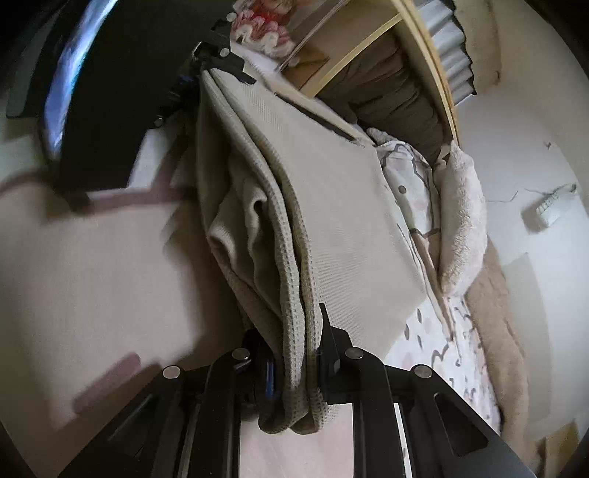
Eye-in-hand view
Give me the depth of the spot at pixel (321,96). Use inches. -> I'd estimate 13.6 in.
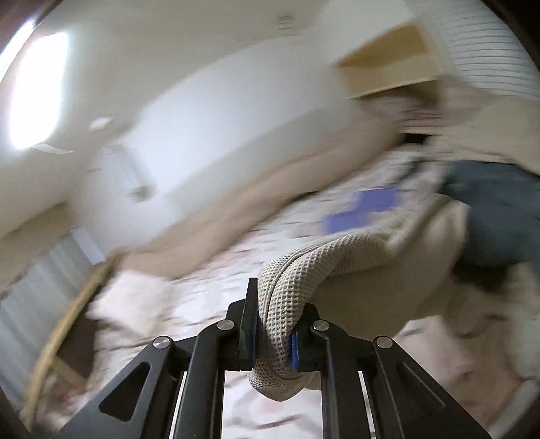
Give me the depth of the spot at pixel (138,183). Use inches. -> I'd estimate 45.2 in.
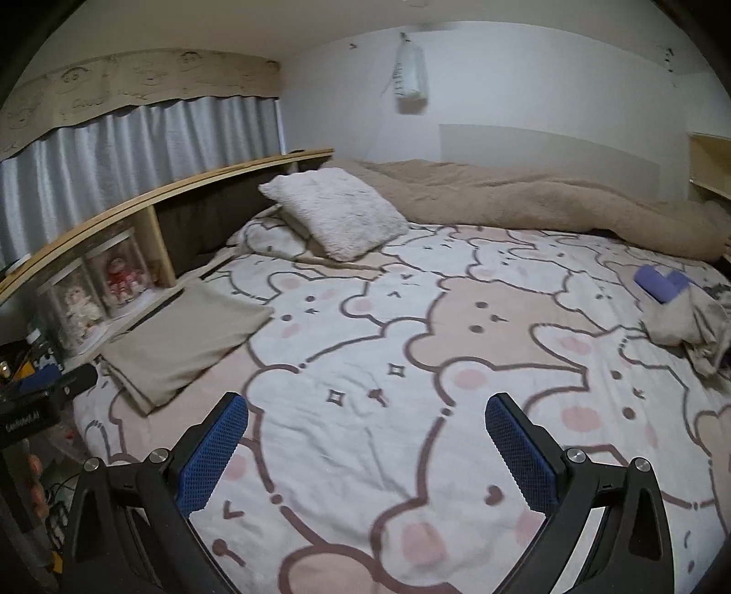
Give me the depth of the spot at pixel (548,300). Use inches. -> I'd estimate 20.2 in.
